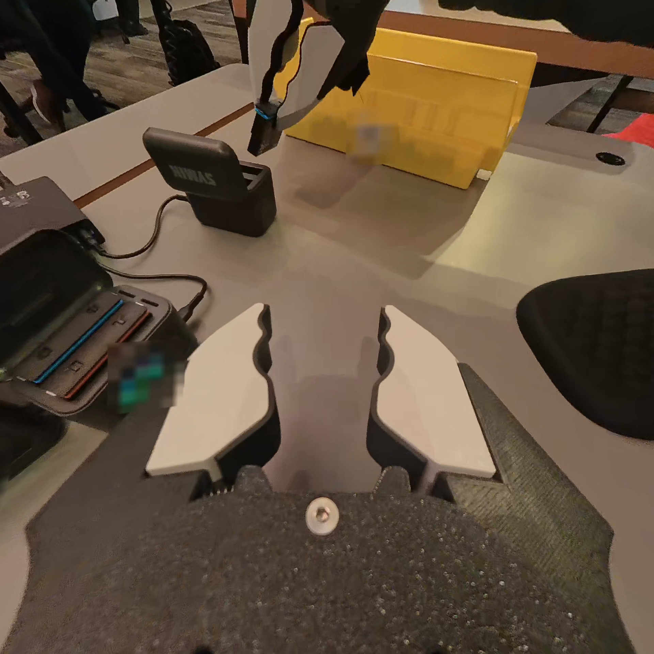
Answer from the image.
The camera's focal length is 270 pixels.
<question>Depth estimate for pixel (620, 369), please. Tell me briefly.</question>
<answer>Maybe 7 in.</answer>
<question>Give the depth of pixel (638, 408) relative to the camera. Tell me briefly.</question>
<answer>Approximately 7 in.</answer>
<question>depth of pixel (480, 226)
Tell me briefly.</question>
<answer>11 in.</answer>
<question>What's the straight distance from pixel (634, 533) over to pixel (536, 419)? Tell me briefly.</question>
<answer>I'd say 3 in.</answer>
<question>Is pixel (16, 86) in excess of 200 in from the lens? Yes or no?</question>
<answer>no</answer>
